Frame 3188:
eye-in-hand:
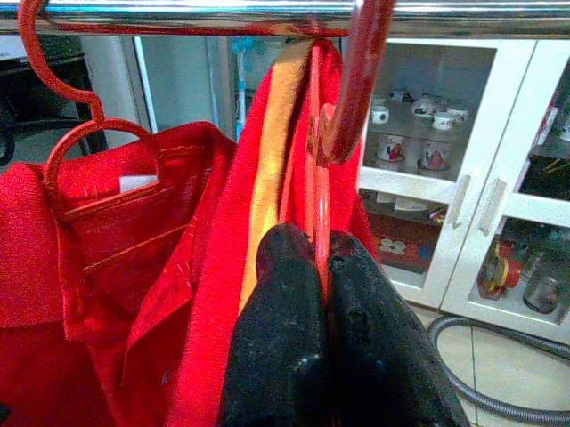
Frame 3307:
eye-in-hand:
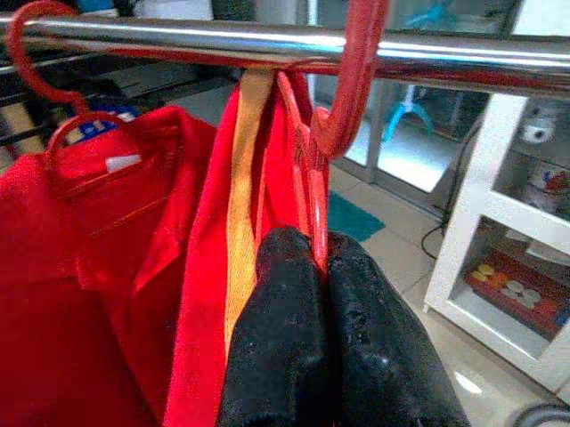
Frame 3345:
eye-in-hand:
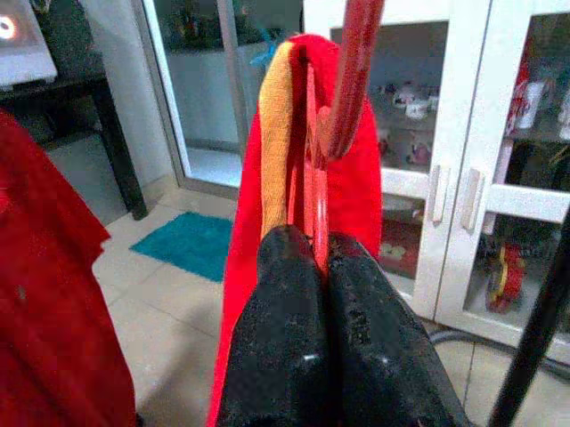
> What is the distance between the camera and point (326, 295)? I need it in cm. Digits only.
7.2
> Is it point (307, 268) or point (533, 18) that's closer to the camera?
point (307, 268)
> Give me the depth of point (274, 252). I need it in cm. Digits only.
7.9
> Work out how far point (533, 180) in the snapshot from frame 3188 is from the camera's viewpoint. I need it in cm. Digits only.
77.3
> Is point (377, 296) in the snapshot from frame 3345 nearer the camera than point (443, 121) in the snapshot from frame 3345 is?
yes
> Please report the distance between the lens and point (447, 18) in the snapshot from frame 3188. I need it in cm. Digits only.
14.4
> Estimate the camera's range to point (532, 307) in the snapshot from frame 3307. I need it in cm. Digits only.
85.4
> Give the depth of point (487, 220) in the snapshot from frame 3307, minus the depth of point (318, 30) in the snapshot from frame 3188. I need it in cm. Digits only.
65.0
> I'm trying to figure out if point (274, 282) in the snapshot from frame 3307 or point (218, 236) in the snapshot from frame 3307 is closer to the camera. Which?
point (274, 282) in the snapshot from frame 3307
